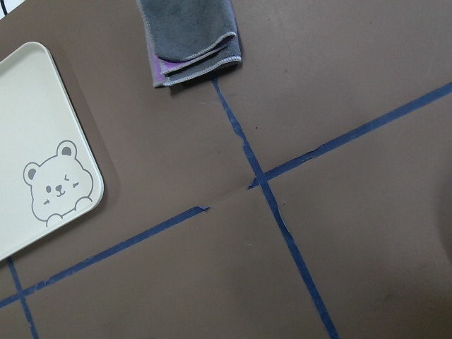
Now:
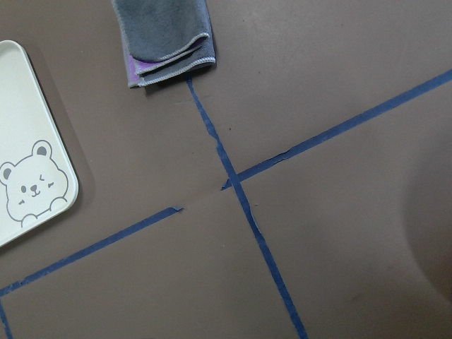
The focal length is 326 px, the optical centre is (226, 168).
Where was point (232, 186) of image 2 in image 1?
[259, 185]
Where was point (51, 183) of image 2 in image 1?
[76, 183]
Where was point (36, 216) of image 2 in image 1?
[61, 216]
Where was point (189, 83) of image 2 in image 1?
[215, 82]
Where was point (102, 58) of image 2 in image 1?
[127, 58]
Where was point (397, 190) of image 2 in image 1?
[429, 188]
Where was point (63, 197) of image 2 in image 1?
[88, 197]
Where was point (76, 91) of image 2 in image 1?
[101, 91]
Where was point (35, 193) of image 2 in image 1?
[60, 193]
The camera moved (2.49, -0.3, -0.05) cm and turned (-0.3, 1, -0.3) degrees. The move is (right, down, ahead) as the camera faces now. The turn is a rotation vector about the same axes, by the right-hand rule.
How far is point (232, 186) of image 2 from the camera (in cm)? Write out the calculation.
Same point in image 1: (259, 185)
Lens distortion: small
Corrected for the turn = (259, 185) rotated by (0.3, -1, 0.3) degrees = (253, 183)
Disparity in x = 253 - 232 = 21 px
Pixels from centre = 253 - 226 = 27 px
Depth = (focal length * move right - pixels from centre * move ahead) / disparity = (326 * 2.49 - 27 * (-0.05)) / 21 = (811.74 - (-1.35)) / 21 = 813.09 / 21 = 38.7 cm
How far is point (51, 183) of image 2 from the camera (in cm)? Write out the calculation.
Same point in image 1: (76, 183)
Lens distortion: small
Corrected for the turn = (76, 183) rotated by (0.3, -1, 0.3) degrees = (69, 181)
Disparity in x = 69 - 51 = 18 px
Pixels from centre = 69 - 226 = -157 px
Depth = (focal length * move right - pixels from centre * move ahead) / disparity = (326 * 2.49 - (-157) * (-0.05)) / 18 = (811.74 - 7.85) / 18 = 803.89 / 18 = 44.7 cm
